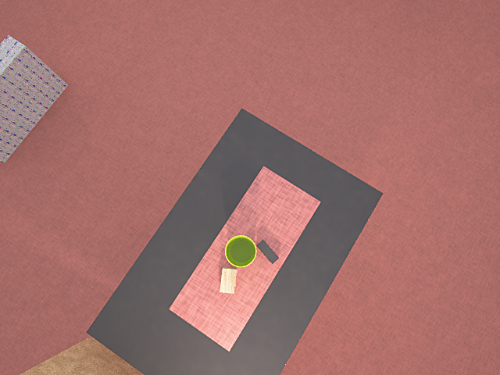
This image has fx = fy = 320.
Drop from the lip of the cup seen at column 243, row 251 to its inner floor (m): 0.117 metres
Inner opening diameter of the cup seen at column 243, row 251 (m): 0.083 metres
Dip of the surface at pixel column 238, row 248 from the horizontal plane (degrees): 0 degrees
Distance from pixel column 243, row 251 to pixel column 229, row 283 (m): 0.111 metres
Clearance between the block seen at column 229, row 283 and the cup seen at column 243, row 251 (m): 0.015 metres
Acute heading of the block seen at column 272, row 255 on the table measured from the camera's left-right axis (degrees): 48 degrees
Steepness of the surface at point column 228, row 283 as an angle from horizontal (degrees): 0 degrees
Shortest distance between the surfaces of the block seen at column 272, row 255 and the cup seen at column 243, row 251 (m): 0.009 metres
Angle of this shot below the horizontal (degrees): 79 degrees
